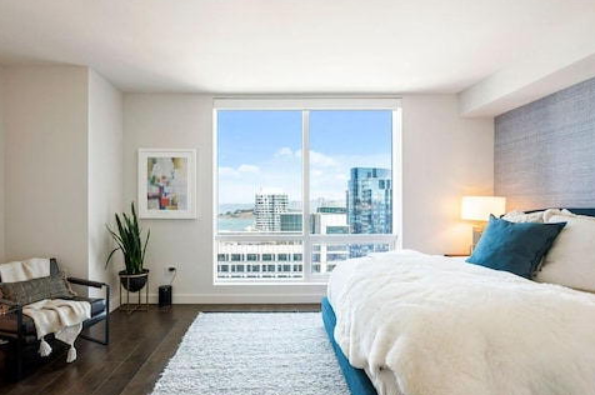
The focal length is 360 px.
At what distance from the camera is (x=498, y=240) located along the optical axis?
2.68 m

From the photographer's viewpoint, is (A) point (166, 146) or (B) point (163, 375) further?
(A) point (166, 146)

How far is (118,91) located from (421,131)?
373 cm

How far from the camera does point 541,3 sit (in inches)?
101

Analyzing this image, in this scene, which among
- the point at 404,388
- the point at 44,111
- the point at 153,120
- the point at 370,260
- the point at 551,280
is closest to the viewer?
the point at 404,388

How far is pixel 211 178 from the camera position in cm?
440

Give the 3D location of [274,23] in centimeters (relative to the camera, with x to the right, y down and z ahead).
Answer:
(-18, -128, 267)

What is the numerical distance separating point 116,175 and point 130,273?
1.19 metres

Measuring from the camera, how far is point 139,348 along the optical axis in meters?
2.94

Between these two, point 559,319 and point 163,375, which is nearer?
point 559,319

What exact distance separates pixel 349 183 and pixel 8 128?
3806 mm

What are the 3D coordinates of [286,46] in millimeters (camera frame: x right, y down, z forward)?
(-101, -1273, 3082)

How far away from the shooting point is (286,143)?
4665 mm

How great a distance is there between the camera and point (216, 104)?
4.40 meters

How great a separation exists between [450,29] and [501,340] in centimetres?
238

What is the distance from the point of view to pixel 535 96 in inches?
148

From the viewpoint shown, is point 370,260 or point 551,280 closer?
point 551,280

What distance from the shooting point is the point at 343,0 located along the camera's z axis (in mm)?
2413

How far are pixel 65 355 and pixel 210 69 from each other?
9.41 ft

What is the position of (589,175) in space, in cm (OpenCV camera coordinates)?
(245, -18, 323)

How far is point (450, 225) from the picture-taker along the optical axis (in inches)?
180

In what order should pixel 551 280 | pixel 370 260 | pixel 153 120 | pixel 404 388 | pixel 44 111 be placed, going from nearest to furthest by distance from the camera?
1. pixel 404 388
2. pixel 551 280
3. pixel 370 260
4. pixel 44 111
5. pixel 153 120

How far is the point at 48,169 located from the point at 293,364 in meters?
3.00
